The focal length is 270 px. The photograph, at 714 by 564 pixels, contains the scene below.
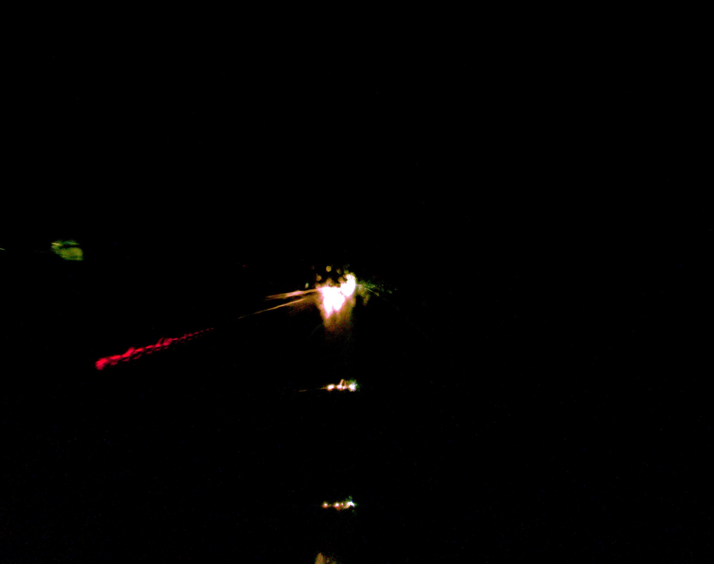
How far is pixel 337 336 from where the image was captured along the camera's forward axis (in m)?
7.64

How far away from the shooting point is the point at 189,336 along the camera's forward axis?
3465mm

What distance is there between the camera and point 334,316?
39.1ft

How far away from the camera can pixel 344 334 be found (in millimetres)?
7887

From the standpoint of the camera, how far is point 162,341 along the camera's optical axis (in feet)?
10.0

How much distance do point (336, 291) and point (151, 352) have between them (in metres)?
30.8

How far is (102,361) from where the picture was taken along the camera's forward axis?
2345mm

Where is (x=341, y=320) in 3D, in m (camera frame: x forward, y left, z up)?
(10.66, 0.83, -1.57)

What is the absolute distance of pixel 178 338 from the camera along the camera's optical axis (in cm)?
329

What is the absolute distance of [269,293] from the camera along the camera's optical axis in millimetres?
18428

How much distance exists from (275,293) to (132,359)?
17727mm

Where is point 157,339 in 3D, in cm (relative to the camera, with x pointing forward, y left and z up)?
(302, 231, -66)

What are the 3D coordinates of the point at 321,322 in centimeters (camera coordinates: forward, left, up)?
(1023, 157, -158)

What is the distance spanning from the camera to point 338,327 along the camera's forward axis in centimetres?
898
